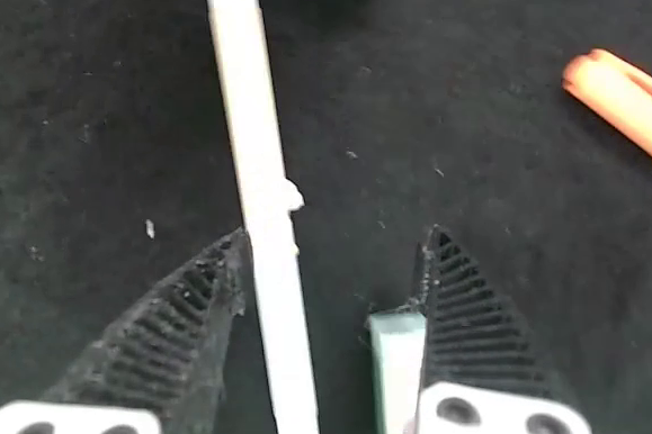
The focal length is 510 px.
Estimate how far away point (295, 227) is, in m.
0.156
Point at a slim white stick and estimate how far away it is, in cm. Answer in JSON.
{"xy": [268, 198], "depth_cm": 14.2}
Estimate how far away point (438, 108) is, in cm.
15.7
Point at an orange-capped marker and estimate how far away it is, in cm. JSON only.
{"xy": [618, 91], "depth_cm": 15.1}
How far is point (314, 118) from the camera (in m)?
0.154
